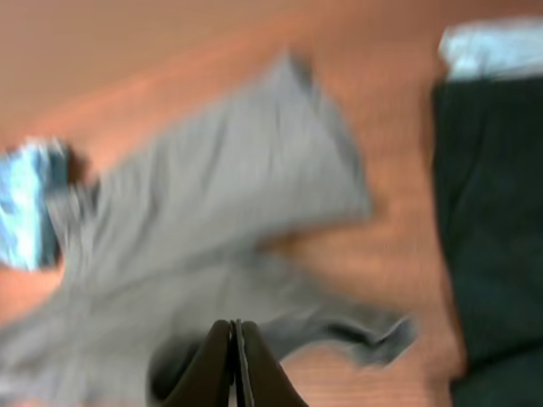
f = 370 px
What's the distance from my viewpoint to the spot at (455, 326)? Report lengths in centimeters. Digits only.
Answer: 41.6
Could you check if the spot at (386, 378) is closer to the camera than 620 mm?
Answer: Yes.
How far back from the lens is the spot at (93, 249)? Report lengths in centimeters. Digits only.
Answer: 59.1
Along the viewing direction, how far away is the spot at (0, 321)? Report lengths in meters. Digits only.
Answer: 0.646
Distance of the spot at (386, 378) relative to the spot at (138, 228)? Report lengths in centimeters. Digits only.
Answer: 40.2
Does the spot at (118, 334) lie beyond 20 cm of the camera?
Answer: Yes.
